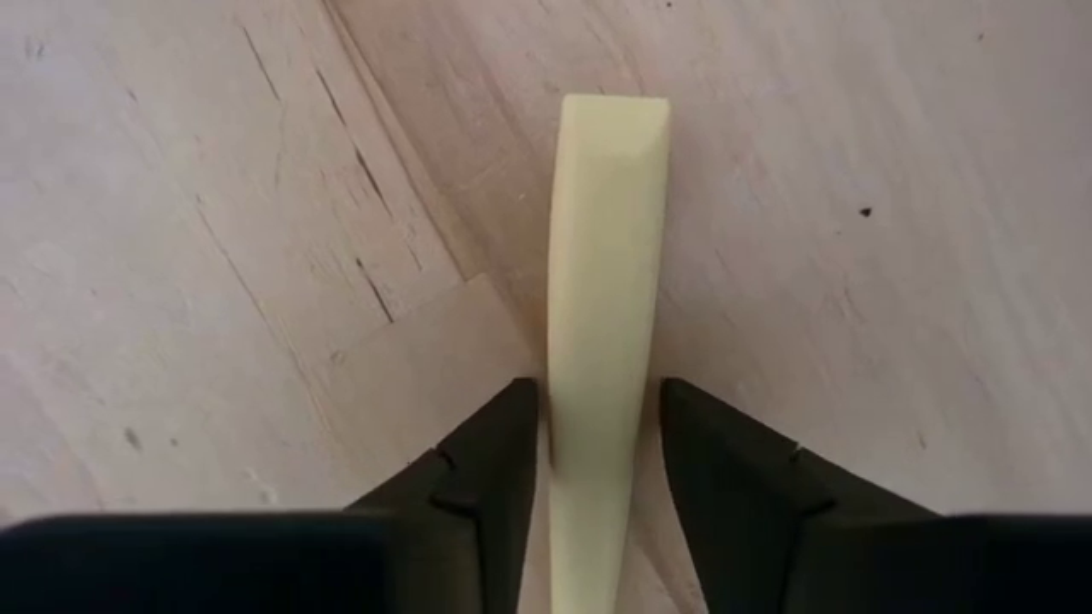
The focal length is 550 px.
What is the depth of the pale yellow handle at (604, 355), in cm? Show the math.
Physical size ~ 1.8 cm
Opposite edges: (548, 352), (647, 359)
Apparent size = sqrt((647 - 548)**2 + (359 - 352)**2) = 99 px
Distance from the camera = focal length * physical size / apparent size = 550 * 1.8 / 99 = 10.0 cm
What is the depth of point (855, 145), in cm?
10.2
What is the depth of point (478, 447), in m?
0.075
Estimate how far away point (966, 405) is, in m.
0.108
